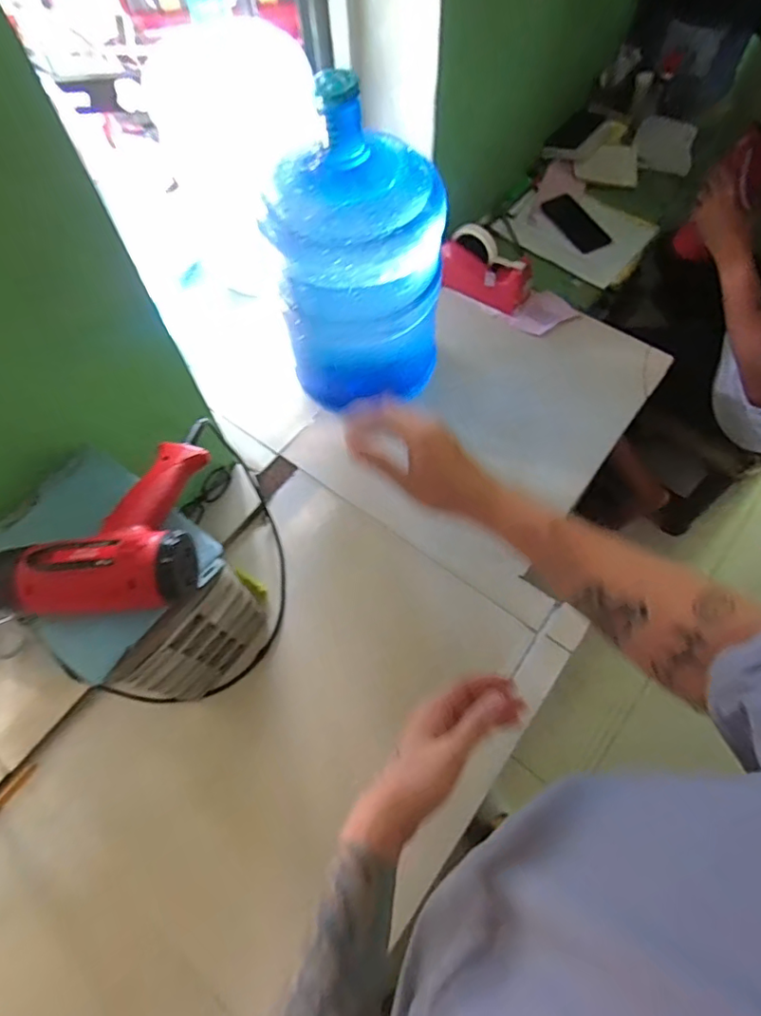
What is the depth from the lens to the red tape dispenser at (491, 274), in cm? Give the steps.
Edge pixels: (442, 247), (529, 289)
Real size across the line of sight: about 18.5 cm
Size in the image = sqrt((529 - 442)^2 + (289 - 247)^2) = 97 px
Focal length: about 550 px
Depth = focal length * real size / size in the image = 550 * 18.5 / 97 = 104.9 cm
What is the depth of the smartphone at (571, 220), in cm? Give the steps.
Edge pixels: (550, 199), (599, 249)
Real size across the line of sight: about 15.2 cm
Size in the image = sqrt((599 - 550)^2 + (249 - 199)^2) = 70 px
Depth = focal length * real size / size in the image = 550 * 15.2 / 70 = 119.4 cm
